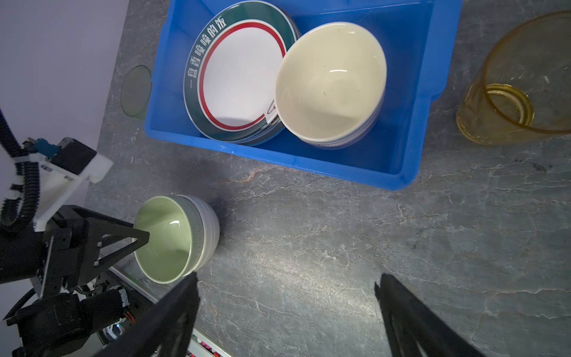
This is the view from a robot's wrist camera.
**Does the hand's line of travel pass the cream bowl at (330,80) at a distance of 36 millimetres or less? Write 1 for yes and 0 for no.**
0

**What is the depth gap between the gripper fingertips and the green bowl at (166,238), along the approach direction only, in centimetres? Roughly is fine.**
20 centimetres

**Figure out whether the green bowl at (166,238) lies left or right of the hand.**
left

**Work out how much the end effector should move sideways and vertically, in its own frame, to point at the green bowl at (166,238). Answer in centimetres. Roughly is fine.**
left: 20 centimetres, down: 16 centimetres

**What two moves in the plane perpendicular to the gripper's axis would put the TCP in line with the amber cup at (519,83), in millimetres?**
right: 242 millimetres, up: 71 millimetres

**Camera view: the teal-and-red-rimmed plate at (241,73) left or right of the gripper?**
left

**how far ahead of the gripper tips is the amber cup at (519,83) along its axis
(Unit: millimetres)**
160 millimetres

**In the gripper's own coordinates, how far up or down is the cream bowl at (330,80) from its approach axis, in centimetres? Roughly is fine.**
up: 7 centimetres

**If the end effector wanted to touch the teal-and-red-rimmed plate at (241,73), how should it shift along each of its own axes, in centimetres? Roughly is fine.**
left: 7 centimetres, up: 7 centimetres, forward: 29 centimetres

